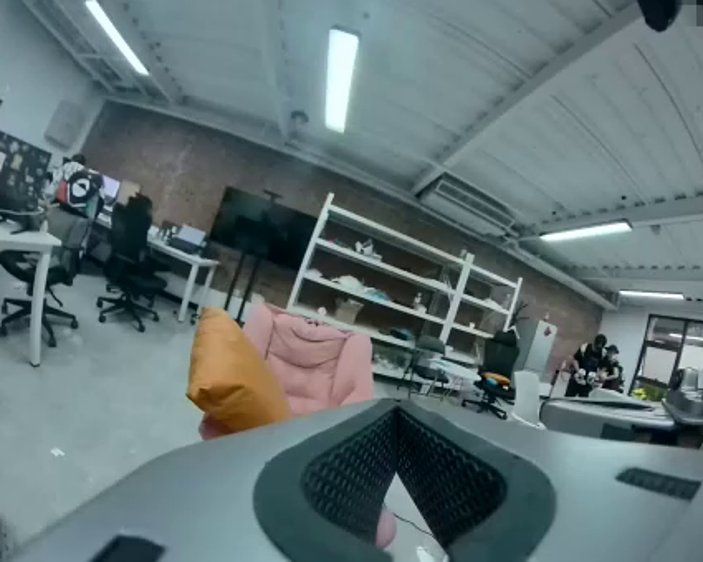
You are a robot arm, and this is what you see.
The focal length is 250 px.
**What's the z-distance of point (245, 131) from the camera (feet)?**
Maybe 10.7 feet.

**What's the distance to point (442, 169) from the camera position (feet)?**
It's roughly 8.6 feet from the lens.

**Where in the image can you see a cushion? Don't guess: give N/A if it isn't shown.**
(234, 376)

